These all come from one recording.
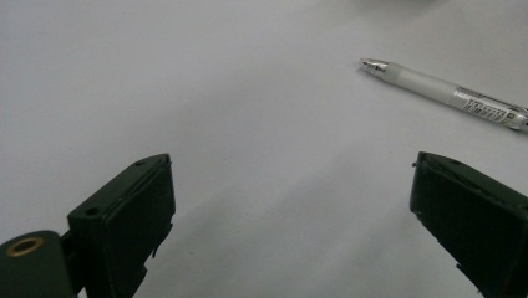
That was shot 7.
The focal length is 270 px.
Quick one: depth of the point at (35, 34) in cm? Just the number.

18

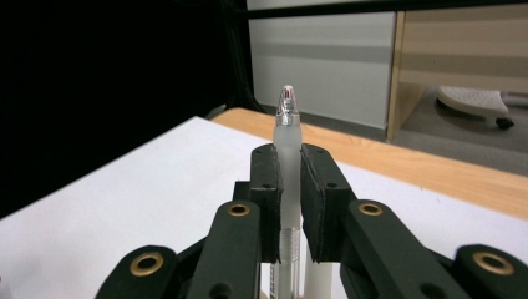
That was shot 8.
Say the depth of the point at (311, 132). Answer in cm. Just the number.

46

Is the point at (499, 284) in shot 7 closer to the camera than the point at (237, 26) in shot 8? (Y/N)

Y

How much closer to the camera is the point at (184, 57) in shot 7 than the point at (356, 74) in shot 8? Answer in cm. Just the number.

117

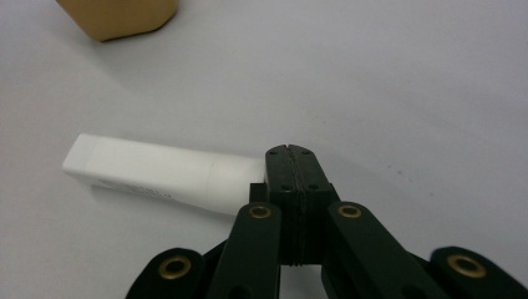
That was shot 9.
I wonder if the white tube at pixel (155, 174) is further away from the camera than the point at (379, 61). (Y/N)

N

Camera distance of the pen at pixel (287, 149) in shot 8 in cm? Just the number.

9

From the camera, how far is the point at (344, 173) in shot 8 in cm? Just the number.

33

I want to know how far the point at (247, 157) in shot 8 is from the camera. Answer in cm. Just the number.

39

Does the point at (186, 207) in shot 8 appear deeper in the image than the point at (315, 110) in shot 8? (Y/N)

N

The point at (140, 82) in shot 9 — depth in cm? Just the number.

16

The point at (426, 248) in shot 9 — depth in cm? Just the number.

11

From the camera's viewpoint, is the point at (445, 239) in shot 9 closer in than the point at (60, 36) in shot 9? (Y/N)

Y

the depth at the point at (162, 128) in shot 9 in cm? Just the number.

14

